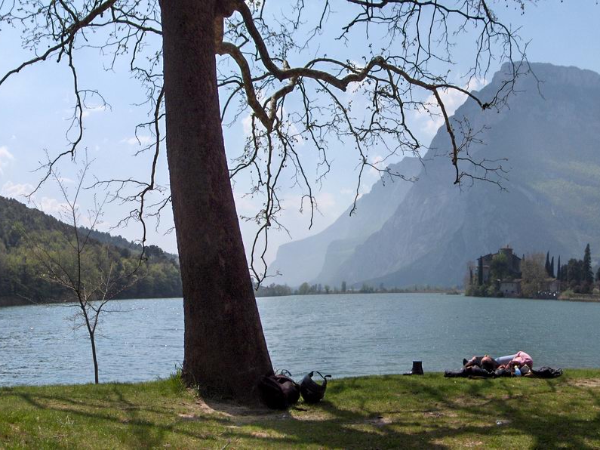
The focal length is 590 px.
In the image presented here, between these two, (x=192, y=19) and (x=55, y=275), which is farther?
(x=55, y=275)

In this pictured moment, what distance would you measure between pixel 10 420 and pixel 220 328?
12.0 ft

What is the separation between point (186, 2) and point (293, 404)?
6.77 m

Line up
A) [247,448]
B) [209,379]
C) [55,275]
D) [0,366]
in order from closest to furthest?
[247,448] < [209,379] < [55,275] < [0,366]

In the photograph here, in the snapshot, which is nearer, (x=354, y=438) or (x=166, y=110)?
(x=354, y=438)

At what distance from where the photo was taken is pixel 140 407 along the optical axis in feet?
26.5

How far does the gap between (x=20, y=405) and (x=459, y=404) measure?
20.7 feet

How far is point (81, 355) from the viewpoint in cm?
3792

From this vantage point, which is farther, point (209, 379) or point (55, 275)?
point (55, 275)

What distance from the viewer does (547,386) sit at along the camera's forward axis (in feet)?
34.7

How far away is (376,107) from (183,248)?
656 cm

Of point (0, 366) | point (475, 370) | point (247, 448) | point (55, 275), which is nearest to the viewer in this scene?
point (247, 448)

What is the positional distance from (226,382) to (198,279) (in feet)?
5.40

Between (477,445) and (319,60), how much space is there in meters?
9.25

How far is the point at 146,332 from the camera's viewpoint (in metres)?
56.9

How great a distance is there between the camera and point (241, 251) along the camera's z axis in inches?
380

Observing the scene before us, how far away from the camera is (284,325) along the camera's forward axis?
66.3m

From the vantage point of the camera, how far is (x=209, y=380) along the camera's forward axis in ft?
30.2

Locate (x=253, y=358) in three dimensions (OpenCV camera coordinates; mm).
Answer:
(-728, 2101, 9279)

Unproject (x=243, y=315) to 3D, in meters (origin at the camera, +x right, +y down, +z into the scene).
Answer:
(-0.90, 1.43, 9.32)

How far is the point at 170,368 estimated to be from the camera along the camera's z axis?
3101 centimetres

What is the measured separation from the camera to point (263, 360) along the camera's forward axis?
941 cm

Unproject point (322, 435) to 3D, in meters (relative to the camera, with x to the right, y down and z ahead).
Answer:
(0.27, 2.54, 7.11)
